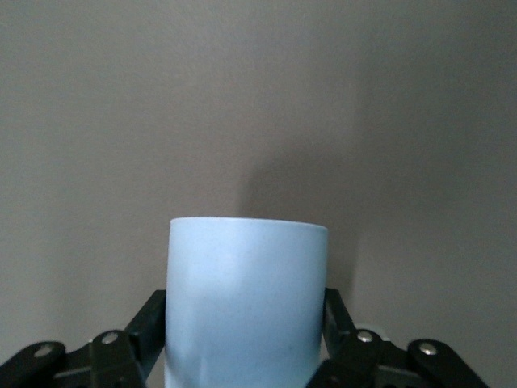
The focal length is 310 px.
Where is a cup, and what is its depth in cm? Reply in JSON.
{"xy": [246, 276], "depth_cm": 11.0}
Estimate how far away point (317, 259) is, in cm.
12.5
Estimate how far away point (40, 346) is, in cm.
10.3
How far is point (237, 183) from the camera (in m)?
0.232
